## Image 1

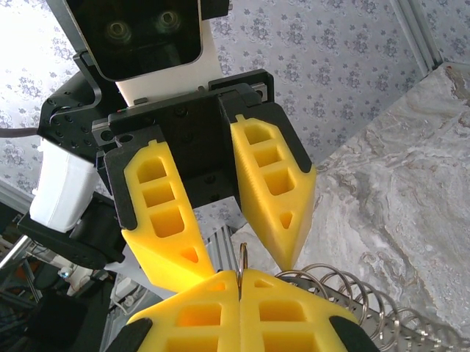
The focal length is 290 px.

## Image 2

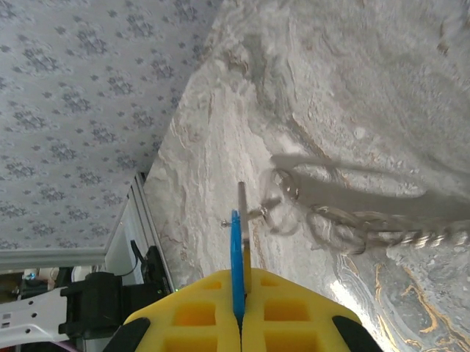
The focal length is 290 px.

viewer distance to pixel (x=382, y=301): 218 mm
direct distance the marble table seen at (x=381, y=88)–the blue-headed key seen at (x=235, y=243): 232 mm
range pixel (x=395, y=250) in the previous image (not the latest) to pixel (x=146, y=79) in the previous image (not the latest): 515 mm
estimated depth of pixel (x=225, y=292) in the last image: 76 mm
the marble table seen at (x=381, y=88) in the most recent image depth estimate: 241 mm
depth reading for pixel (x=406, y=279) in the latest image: 207 mm
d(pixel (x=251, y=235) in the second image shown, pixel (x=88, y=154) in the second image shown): 445 mm
